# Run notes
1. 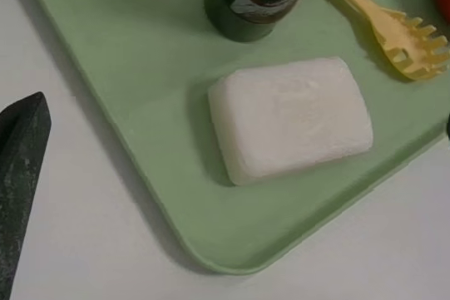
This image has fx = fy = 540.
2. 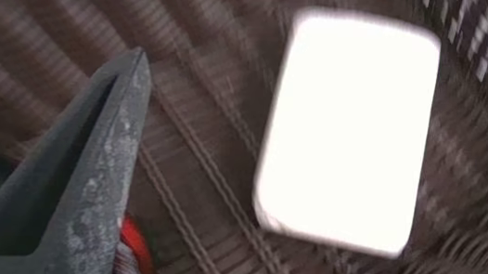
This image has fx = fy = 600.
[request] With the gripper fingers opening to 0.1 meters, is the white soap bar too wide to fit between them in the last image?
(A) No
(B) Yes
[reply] A
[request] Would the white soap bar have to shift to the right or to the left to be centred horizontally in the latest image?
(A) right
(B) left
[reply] B
